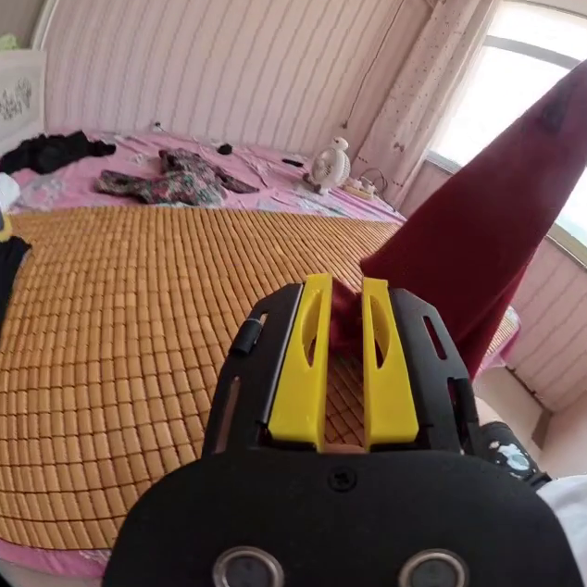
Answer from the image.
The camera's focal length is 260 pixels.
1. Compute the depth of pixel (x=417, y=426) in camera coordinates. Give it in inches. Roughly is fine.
The camera is 2 in from pixel (x=417, y=426).
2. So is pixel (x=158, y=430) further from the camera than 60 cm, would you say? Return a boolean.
False
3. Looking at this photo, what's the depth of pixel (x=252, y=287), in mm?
The depth is 612 mm.
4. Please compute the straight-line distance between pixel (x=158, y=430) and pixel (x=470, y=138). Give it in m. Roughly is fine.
My estimate is 2.43 m.
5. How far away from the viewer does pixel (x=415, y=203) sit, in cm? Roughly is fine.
It's 186 cm away.
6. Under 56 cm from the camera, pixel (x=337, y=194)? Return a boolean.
False
